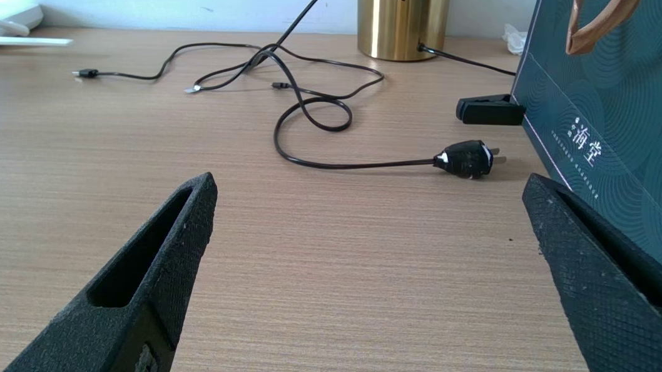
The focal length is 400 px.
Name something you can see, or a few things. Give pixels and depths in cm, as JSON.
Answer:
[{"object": "dark teal bag", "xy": [637, 109], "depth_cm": 21.9}, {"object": "chunky plug", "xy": [465, 158], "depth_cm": 30.1}]

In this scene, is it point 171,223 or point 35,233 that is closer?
point 171,223

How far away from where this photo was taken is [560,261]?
0.326ft

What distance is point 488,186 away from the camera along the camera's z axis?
1.007 ft

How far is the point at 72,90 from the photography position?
0.454m

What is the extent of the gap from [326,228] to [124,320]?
20.5 cm

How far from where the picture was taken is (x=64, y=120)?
1.309ft

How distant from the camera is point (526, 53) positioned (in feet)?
1.235

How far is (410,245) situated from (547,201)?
155 millimetres

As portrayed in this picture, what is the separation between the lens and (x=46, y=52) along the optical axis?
549 millimetres

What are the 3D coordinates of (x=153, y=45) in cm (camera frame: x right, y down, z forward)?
(-24.8, -19.6, 57.1)

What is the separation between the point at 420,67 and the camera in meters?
0.499

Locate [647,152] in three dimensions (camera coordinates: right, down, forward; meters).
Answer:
(0.167, -0.018, 0.209)

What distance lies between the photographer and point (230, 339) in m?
0.205

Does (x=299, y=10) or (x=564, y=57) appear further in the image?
(x=299, y=10)

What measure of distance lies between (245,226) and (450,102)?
26.0 centimetres

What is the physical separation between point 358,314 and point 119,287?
6.11 inches

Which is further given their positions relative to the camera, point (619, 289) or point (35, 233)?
point (35, 233)
